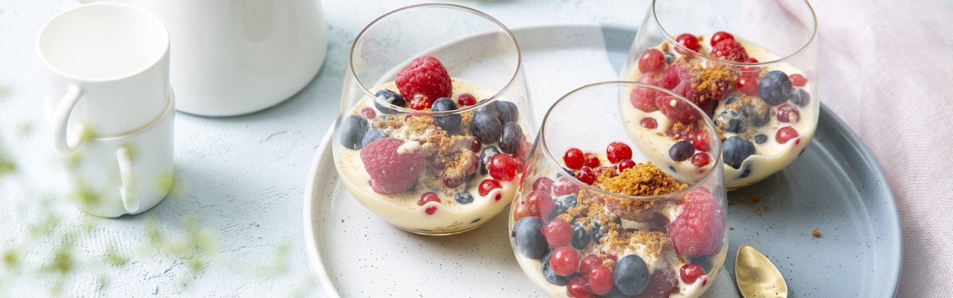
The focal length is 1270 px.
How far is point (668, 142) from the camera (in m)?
0.597
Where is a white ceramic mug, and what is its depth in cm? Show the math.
Position in the image: (125, 168)
Endpoints: (76, 203), (172, 134)
Size in pixels = √((172 - 76)² + (203 - 134)²) = 118 px
Actual size ≈ 5.6 cm
Distance from the camera = focal length × actual size / size in pixels = 1270 × 5.6 / 118 = 60.3 cm
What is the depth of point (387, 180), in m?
0.544
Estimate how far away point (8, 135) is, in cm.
67.0
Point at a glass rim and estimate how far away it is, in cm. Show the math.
Position in the image: (656, 197)
Endpoints: (540, 124), (719, 157)
Size in pixels = √((719 - 540)² + (157 - 124)²) = 182 px
Actual size ≈ 7.7 cm
Distance from the camera = focal length × actual size / size in pixels = 1270 × 7.7 / 182 = 53.7 cm
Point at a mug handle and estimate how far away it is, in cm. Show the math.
Position in the image: (65, 121)
Endpoints: (64, 153), (71, 85)
Size in pixels = √((71 - 64)² + (153 - 85)²) = 68 px
Actual size ≈ 3.0 cm
Distance from the camera = focal length × actual size / size in pixels = 1270 × 3.0 / 68 = 56.0 cm
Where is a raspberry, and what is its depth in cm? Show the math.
Position in the image: (392, 165)
Endpoints: (360, 156), (420, 173)
Size in pixels = √((420 - 360)² + (173 - 156)²) = 62 px
Actual size ≈ 2.7 cm
Distance from the camera = focal length × actual size / size in pixels = 1270 × 2.7 / 62 = 55.3 cm
